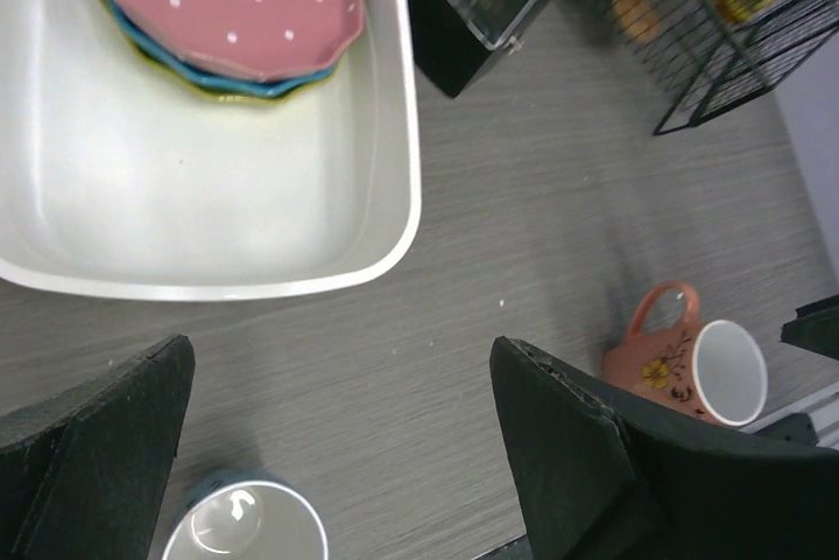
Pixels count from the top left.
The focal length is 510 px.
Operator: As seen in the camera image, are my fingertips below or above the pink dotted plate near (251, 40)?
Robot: Below.
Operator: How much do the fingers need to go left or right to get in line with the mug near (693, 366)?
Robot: 10.0 inches to the right.
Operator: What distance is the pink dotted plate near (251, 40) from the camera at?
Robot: 13.7 inches.
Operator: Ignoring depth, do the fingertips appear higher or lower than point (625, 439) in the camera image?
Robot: Higher.
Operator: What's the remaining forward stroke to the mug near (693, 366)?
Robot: 4.2 inches.
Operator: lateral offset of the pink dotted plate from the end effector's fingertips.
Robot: 2.8 inches to the left.
